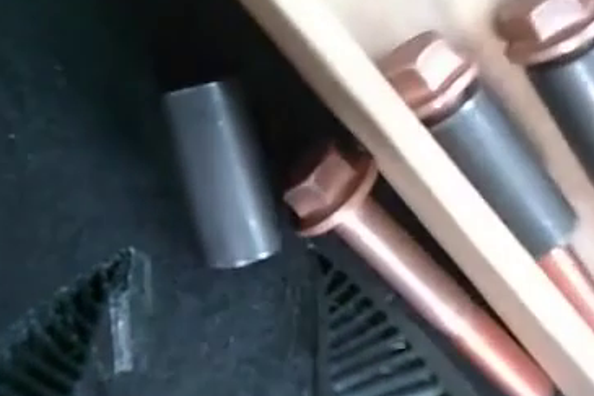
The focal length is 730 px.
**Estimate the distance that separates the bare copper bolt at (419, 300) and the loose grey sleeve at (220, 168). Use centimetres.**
5.2

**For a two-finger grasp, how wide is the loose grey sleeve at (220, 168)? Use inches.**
0.6

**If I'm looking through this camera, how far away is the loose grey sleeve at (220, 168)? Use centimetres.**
13.8

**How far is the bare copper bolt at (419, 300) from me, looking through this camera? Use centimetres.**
15.3

